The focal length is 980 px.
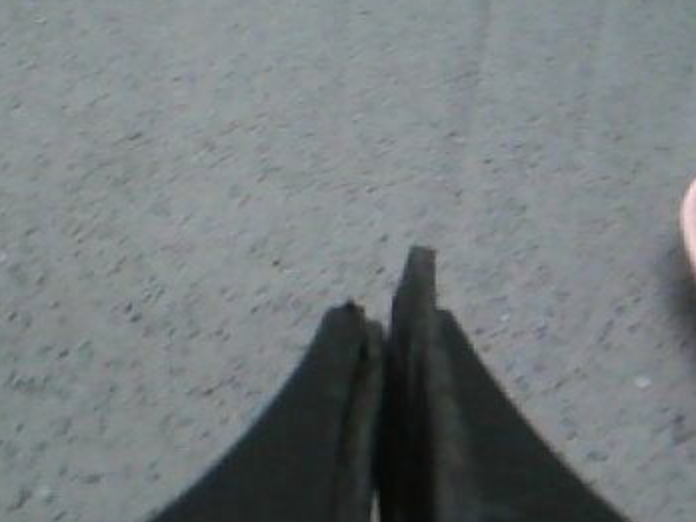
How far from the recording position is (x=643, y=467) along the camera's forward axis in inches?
9.98

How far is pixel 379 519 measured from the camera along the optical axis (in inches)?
4.44

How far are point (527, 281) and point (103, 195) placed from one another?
0.479 feet

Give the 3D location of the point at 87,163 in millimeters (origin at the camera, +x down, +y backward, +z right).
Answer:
(-35, -356, -93)

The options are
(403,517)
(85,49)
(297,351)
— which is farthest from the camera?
(85,49)

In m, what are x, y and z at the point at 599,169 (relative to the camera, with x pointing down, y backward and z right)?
(-0.037, -0.394, 0.102)

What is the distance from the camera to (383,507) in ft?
0.376

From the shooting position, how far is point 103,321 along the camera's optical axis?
28.4 centimetres

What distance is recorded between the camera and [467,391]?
0.100m

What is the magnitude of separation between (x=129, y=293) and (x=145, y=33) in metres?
0.206

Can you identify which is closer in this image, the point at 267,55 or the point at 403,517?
the point at 403,517

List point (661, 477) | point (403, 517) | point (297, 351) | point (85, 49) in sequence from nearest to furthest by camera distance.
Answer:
point (403, 517) → point (661, 477) → point (297, 351) → point (85, 49)

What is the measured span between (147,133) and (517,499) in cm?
32.1

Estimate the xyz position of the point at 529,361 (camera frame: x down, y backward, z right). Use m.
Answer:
(0.029, -0.285, 0.052)

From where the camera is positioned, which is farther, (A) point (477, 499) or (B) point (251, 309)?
(B) point (251, 309)

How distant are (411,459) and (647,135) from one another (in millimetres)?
356

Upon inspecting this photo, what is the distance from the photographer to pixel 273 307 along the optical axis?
29.7 cm

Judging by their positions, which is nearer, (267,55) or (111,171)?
(111,171)

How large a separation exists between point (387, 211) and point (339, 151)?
1.87 inches

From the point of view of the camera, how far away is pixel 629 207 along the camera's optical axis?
1.209ft

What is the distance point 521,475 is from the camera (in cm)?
8.3

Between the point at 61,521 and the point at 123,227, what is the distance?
0.390 ft

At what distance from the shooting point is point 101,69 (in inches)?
16.75
